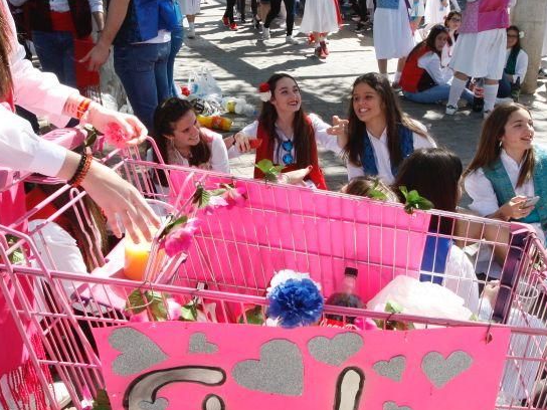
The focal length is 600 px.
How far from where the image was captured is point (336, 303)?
2.24m

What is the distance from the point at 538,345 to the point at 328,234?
2.92 ft

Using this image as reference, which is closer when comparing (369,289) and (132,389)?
(132,389)

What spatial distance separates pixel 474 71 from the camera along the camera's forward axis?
6919mm

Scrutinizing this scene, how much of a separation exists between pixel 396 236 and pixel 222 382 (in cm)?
93

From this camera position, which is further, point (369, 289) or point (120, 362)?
point (369, 289)

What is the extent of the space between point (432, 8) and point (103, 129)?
11.0 metres

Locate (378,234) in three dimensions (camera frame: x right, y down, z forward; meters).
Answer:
(0.40, 0.11, 2.29)

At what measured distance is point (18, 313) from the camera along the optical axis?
1.79m

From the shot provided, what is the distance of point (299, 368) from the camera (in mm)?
1565

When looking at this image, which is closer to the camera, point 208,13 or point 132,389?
point 132,389

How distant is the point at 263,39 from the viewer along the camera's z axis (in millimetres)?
12020

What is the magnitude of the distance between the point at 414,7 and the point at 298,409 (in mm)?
11241

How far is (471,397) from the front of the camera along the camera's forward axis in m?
1.56

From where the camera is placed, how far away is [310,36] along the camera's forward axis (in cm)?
1126

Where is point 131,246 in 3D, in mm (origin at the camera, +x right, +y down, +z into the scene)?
(-547, 159, 2330)

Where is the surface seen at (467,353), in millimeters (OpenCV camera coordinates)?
(477, 364, 1507)

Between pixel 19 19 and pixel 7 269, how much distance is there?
4.17 meters

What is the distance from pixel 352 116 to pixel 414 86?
4096mm

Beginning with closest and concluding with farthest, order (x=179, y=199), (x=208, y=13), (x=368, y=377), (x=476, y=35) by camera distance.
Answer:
(x=368, y=377), (x=179, y=199), (x=476, y=35), (x=208, y=13)

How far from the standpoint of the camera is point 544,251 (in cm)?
177

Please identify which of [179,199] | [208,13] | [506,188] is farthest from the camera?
[208,13]

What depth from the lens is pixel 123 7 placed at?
394cm
